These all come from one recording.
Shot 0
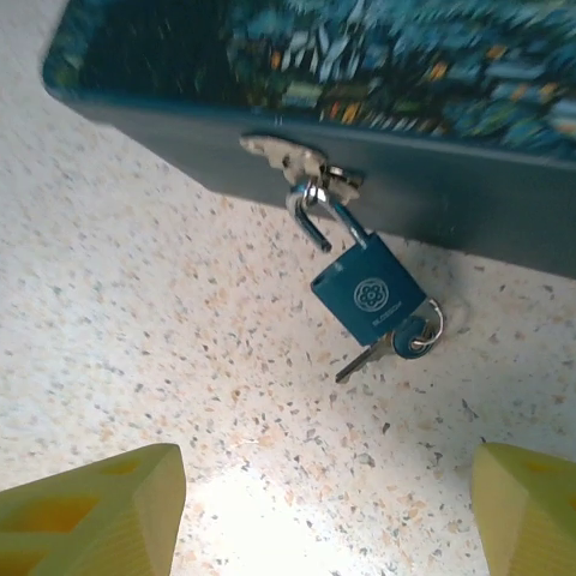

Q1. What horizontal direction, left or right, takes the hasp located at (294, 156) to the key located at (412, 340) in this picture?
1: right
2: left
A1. 1

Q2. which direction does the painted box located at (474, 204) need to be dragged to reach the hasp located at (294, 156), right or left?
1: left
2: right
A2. 1

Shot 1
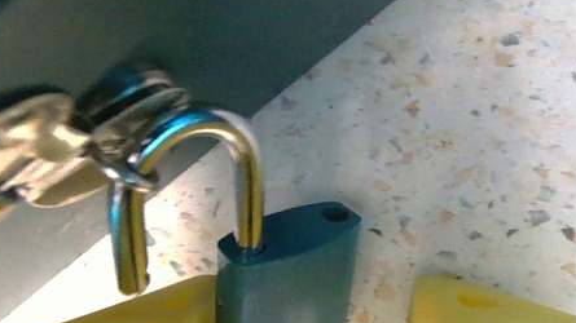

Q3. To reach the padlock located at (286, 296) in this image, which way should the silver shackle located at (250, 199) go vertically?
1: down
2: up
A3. 1

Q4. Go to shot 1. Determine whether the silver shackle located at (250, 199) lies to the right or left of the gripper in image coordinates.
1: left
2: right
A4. 1

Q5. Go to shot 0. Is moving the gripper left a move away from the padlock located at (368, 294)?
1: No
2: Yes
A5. 2

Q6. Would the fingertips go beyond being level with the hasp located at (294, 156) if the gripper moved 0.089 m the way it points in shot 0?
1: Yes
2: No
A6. 1

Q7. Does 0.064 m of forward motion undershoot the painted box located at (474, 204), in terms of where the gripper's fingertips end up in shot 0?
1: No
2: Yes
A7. 1

